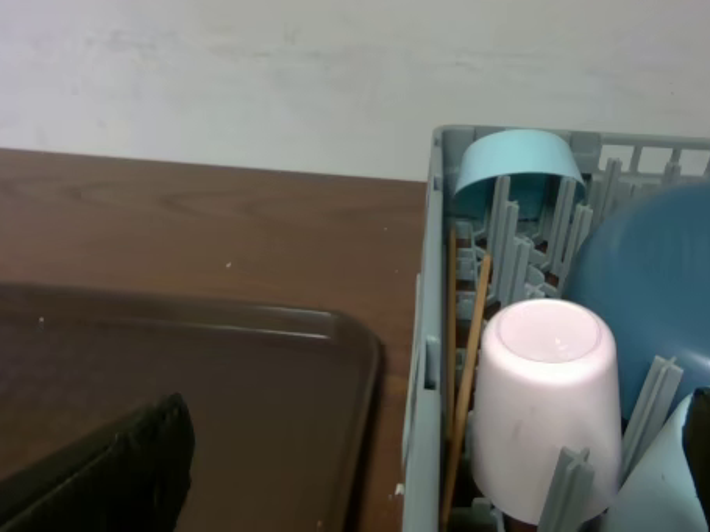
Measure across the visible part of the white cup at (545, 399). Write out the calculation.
Real size: about 8.6 cm
Opposite edges: (545, 298), (545, 501)
Size in pixels = 501 - 298 = 203 px
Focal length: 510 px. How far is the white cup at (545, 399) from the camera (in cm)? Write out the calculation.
Depth = focal length * real size / size in pixels = 510 * 8.6 / 203 = 21.6 cm
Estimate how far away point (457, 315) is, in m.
0.381
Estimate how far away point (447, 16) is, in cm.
52.7
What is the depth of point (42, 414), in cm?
29.4
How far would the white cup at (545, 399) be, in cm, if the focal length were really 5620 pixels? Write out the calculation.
Depth = focal length * real size / size in pixels = 5620 * 8.6 / 203 = 238.1 cm
